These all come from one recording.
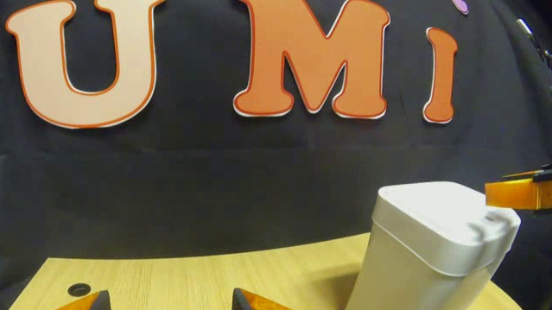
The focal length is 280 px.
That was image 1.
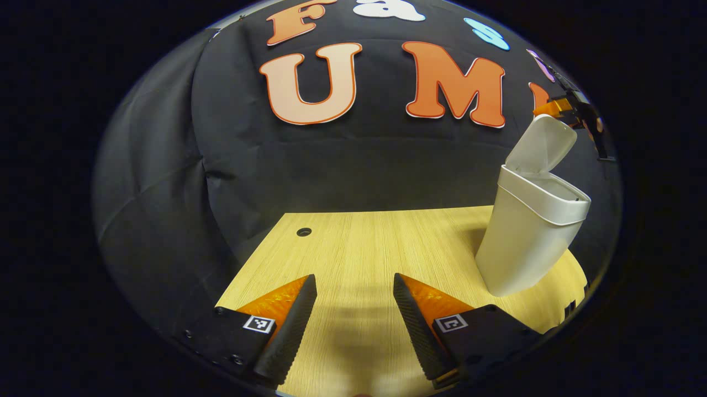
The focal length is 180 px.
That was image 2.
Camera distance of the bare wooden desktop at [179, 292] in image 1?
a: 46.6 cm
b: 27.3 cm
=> a: 46.6 cm
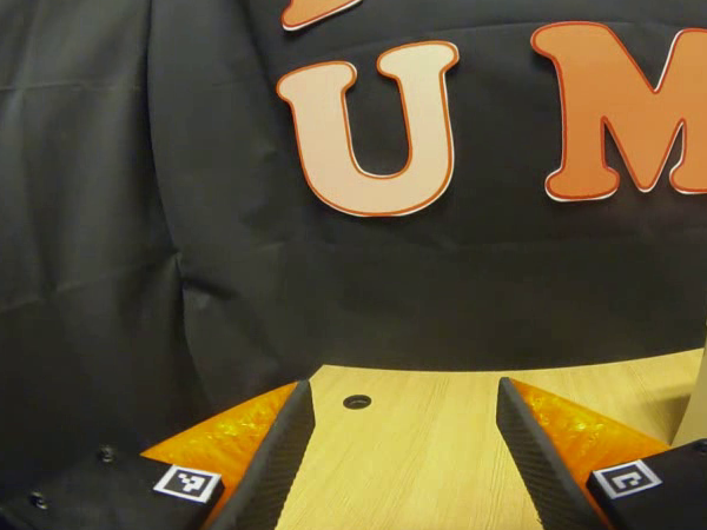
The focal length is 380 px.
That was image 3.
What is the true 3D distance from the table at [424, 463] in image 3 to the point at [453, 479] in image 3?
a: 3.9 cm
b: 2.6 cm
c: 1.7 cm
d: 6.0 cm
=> d: 6.0 cm
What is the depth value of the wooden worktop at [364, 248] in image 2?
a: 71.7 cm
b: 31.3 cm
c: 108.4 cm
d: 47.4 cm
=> d: 47.4 cm
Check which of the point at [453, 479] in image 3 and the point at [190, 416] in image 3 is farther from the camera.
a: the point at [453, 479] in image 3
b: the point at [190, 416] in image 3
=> b: the point at [190, 416] in image 3
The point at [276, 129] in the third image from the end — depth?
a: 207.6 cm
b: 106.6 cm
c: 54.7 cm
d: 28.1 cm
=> c: 54.7 cm
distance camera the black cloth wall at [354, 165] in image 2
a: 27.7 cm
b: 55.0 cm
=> b: 55.0 cm
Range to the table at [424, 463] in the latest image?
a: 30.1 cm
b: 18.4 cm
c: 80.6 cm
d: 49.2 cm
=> d: 49.2 cm
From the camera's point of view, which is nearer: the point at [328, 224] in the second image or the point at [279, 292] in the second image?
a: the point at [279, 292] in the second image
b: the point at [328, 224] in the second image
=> a: the point at [279, 292] in the second image
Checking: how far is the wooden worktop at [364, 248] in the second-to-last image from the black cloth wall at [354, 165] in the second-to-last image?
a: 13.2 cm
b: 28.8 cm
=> b: 28.8 cm
